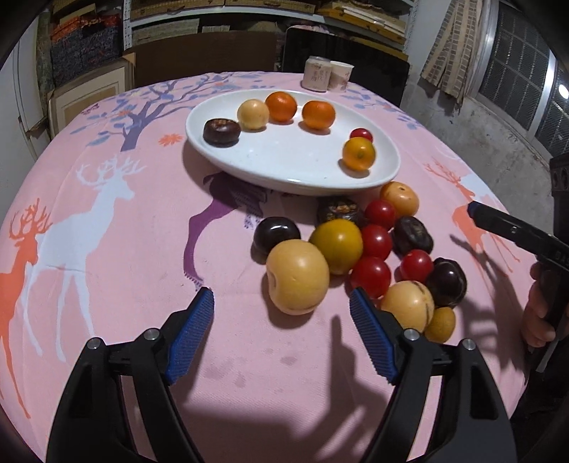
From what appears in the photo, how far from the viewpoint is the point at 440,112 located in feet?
3.513

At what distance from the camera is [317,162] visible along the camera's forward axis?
0.743 feet

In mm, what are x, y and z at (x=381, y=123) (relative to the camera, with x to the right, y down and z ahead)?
(204, -228, 373)

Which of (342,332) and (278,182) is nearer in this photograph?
(342,332)

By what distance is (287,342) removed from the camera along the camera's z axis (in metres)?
0.120

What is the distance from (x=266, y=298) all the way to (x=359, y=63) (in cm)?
154.7

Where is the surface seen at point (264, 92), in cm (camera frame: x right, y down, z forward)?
(-2.6, -22.8, 29.6)

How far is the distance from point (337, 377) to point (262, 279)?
8.1 cm

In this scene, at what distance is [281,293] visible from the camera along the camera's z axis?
0.363ft

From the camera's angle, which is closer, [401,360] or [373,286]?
[401,360]

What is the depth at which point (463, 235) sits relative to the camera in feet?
0.664

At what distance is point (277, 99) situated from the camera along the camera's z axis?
0.830ft

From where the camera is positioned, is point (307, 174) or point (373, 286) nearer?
point (373, 286)

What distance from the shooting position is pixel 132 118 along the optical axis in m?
0.277

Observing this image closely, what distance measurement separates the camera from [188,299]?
0.127m

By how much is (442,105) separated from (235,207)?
5.614 ft

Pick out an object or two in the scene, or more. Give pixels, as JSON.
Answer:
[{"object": "checked cloth", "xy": [452, 64]}, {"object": "barred window", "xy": [523, 68]}]

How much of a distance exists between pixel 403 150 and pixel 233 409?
0.396 m
